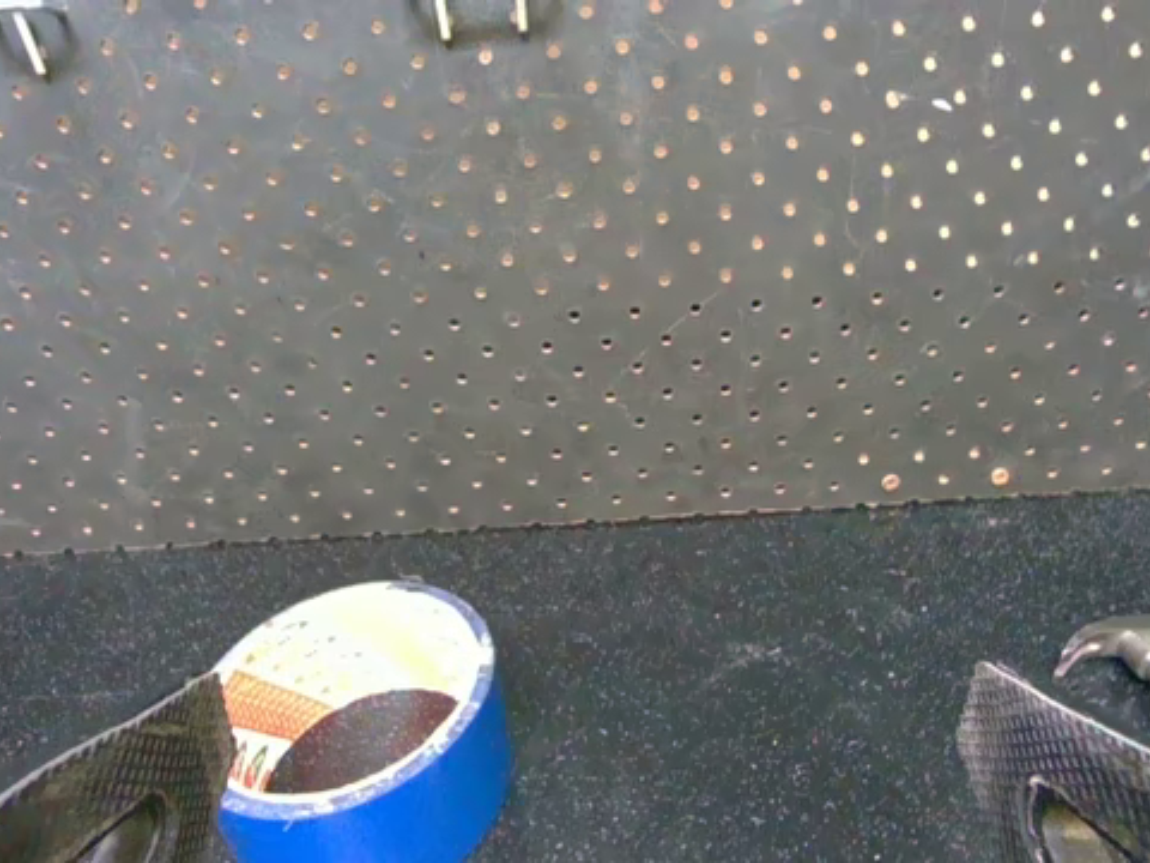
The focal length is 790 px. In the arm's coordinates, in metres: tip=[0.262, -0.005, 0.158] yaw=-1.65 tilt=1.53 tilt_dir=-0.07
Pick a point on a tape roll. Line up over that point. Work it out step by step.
Tape roll: pixel (386, 631)
Spot straight below the gripper: below the image
Offset right in the image ≈ -0.085 m
Offset up in the image ≈ 0.132 m
Image right, in the arm's axes = (cos(yaw), sin(yaw)) = (cos(-1.65), sin(-1.65)) = (-0.079, -0.997)
Image up, in the arm's axes = (-sin(yaw), cos(yaw)) = (0.997, -0.079)
Move = offset right · image right + offset up · image up = -0.085 · (-0.079, -0.997) + 0.132 · (0.997, -0.079) = (0.138, 0.074) m
Goal = tip + move = (0.262, -0.005) + (0.138, 0.074) = (0.400, 0.069) m
Length of the move = √(0.138² + 0.074²) = 0.157 m
Lined up before moving (within 0.02 m)? 0.157 ≥ 0.02, so no
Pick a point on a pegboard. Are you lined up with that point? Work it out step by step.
Pegboard: pixel (317, 274)
Spot straight below the gripper: below the image
Offset right in the image ≈ -0.125 m
Offset up in the image ≈ 0.245 m
Image right, in the arm's axes = (cos(yaw), sin(yaw)) = (cos(-1.65), sin(-1.65)) = (-0.079, -0.997)
Image up, in the arm's axes = (-sin(yaw), cos(yaw)) = (0.997, -0.079)
Move = offset right · image right + offset up · image up = -0.125 · (-0.079, -0.997) + 0.245 · (0.997, -0.079) = (0.254, 0.105) m
Goal = tip + move = (0.262, -0.005) + (0.254, 0.105) = (0.516, 0.100) m
Length of the move = √(0.254² + 0.105²) = 0.275 m
Lined up (within 0.02 m)? 0.275 ≥ 0.02, so no
